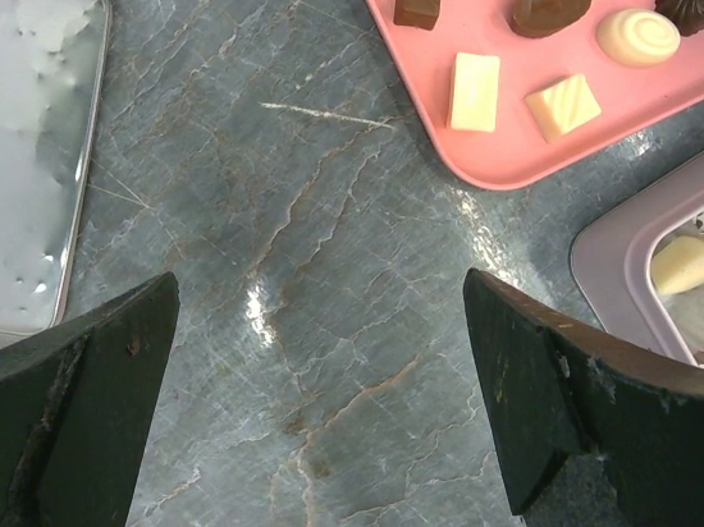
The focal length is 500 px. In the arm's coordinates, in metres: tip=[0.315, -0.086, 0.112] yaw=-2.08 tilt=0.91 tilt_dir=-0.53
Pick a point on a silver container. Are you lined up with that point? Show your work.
Silver container: pixel (9, 27)
Where the gripper would land if lowered vertically: (318, 266)
Error right in the picture ≈ -0.149 m
Error up in the picture ≈ 0.116 m
Picture right, in the arm's axes = (cos(yaw), sin(yaw)) = (cos(-2.08), sin(-2.08)) = (-0.487, -0.873)
Picture up, in the arm's axes = (-sin(yaw), cos(yaw)) = (0.873, -0.487)
Move = error right × picture right + error up × picture up = -0.149 × (-0.487, -0.873) + 0.116 × (0.873, -0.487) = (0.174, 0.074) m
New position = tip + move = (0.315, -0.086) + (0.174, 0.074) = (0.489, -0.012) m
Distance to move = √(0.174² + 0.074²) = 0.189 m
Lined up (within 0.02 m)? 0.189 ≥ 0.02, so no
